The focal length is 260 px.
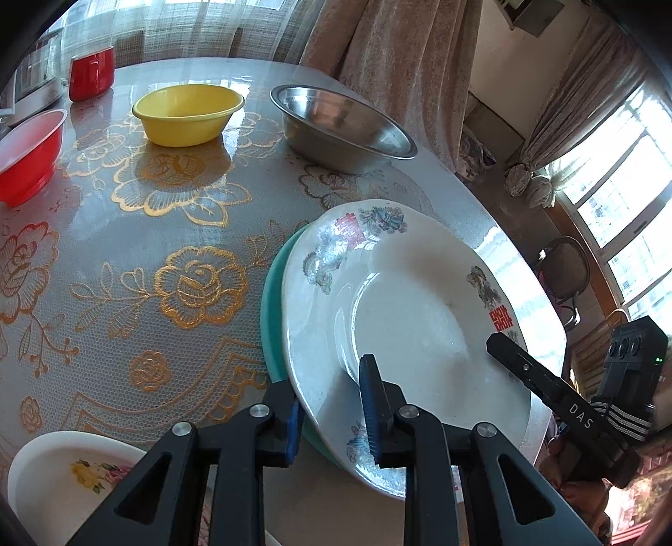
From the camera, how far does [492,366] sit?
6.78 inches

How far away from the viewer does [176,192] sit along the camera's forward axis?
16.1 cm

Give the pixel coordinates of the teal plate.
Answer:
(271, 311)

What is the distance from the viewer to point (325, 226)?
0.14 metres

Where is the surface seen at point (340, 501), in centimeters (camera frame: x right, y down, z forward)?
(0.3, 11.2, 10.5)

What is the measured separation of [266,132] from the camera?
9.82 inches

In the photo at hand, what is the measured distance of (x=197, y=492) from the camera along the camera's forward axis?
0.05 meters

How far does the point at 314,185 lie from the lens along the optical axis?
0.23 metres

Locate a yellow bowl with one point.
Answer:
[189, 114]

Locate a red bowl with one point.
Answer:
(27, 156)

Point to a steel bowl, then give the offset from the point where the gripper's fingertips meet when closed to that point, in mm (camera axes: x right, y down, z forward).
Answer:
(340, 126), offset (9, -246, 149)

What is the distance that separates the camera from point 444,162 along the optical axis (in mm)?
1263

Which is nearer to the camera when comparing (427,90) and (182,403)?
(182,403)

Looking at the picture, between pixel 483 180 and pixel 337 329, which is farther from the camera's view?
pixel 483 180

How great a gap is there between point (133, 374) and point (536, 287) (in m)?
0.54

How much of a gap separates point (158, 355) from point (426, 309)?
0.18m

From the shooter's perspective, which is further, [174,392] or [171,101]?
[171,101]

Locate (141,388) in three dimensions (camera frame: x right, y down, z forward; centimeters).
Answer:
(-9.6, 4.8, 9.6)

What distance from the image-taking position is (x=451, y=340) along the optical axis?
0.18 metres

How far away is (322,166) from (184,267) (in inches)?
6.96

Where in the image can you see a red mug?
[93,74]

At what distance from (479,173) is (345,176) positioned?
203.7cm

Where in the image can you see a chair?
(565, 273)
